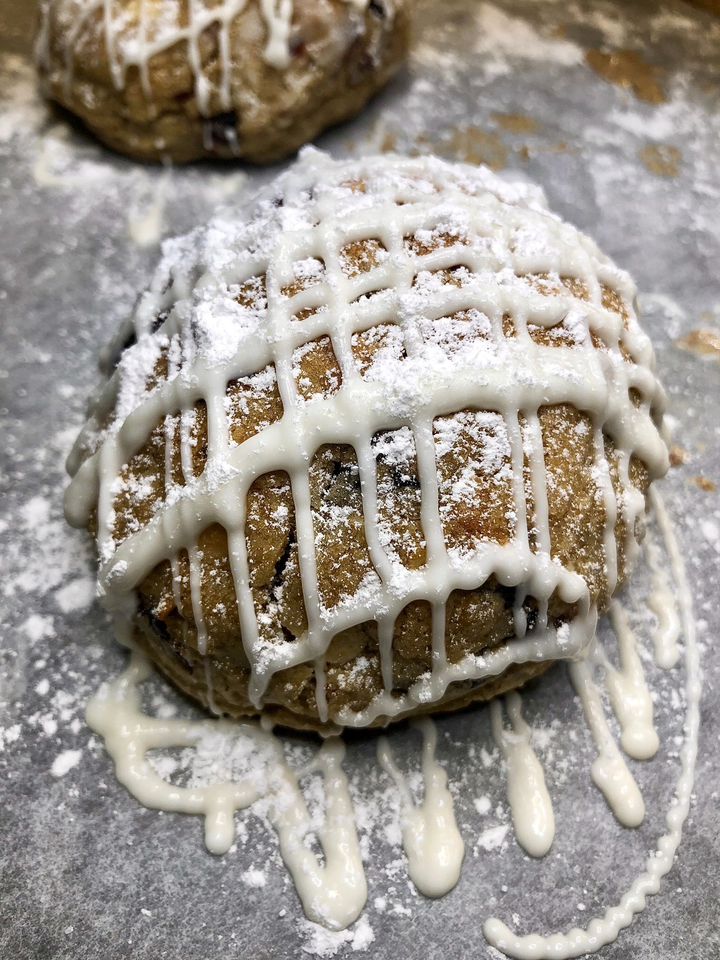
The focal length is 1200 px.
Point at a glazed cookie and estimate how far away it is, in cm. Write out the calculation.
Location: (373, 447)
Opposite edges: (133, 633), (609, 264)
Apparent size = sqrt((609 - 133)^2 + (633 - 264)^2) = 602 px
True size ≈ 9.0 cm
Distance from the camera = focal length * true size / apparent size = 1200 * 9.0 / 602 = 17.9 cm
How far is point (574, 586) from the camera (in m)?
0.18
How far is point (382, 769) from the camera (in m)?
0.19
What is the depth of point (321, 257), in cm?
18.8
